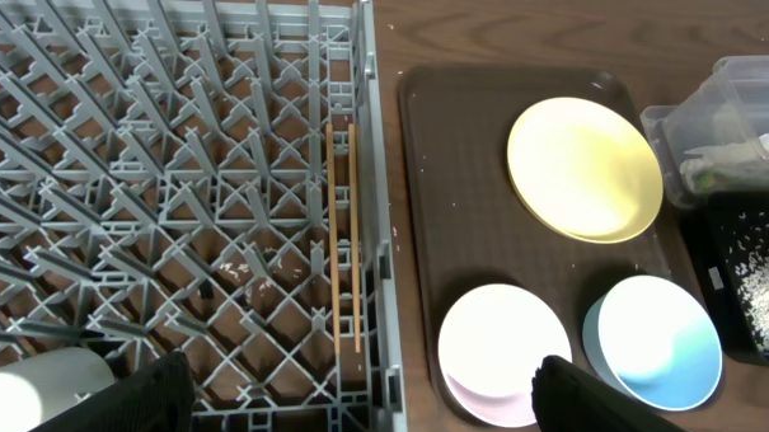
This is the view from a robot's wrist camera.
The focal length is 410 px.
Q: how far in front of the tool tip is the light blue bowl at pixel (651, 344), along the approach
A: 25 cm
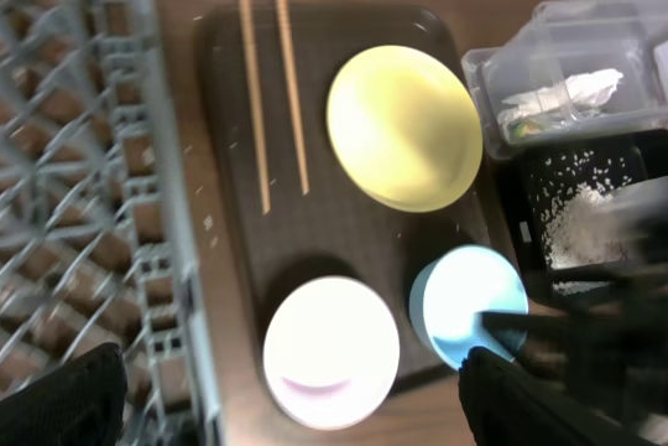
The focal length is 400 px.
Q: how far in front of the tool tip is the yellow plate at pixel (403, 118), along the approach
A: 38 cm
